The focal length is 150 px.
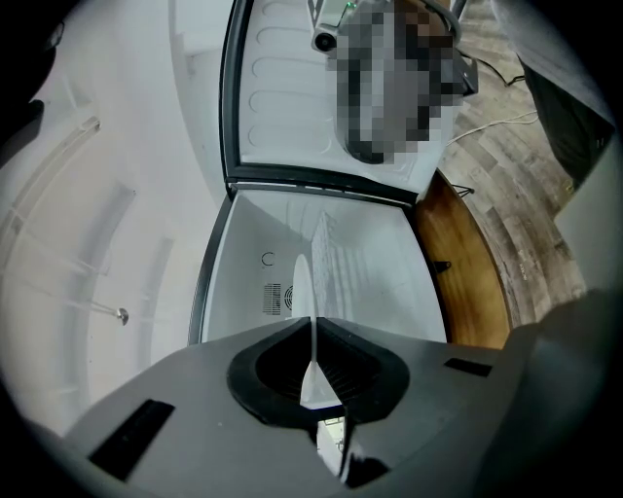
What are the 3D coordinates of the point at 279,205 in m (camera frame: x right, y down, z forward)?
(-0.083, -0.104, 0.362)

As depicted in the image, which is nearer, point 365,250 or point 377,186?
point 377,186

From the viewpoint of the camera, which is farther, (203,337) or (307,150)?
(307,150)

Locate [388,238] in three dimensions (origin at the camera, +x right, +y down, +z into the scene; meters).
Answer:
(0.257, -0.026, 0.462)

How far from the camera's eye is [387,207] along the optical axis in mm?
422

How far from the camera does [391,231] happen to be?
45.0 cm

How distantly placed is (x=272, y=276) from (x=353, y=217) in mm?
312

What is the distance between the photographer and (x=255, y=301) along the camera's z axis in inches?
15.63

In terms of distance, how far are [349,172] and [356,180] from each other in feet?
0.096

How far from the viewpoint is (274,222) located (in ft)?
1.324

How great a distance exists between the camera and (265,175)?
293 mm

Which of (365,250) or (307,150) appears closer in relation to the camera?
(307,150)

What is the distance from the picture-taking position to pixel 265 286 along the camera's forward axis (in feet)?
1.395

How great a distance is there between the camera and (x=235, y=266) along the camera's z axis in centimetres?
29.8

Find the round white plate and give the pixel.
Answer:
[305,281]

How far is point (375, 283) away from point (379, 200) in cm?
29.0

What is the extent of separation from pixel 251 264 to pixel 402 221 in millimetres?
475

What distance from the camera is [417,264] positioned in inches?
13.86
